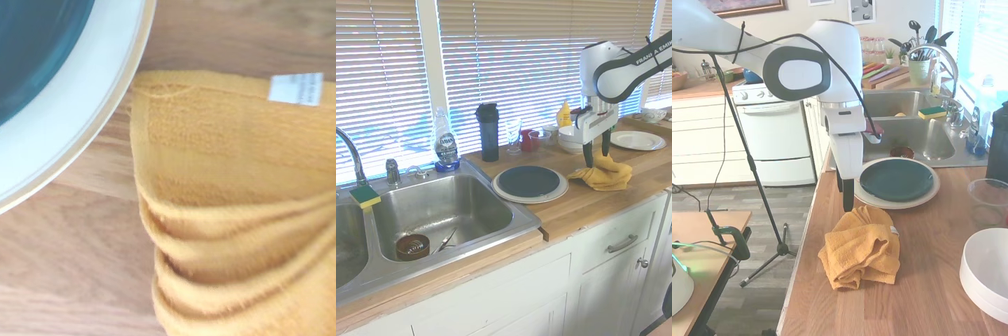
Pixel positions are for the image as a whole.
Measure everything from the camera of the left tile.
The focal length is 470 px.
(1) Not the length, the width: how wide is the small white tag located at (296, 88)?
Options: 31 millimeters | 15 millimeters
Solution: 15 millimeters
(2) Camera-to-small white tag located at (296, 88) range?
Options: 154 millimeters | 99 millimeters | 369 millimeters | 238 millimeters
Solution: 238 millimeters
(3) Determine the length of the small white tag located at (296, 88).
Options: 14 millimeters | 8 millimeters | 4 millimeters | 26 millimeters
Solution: 26 millimeters
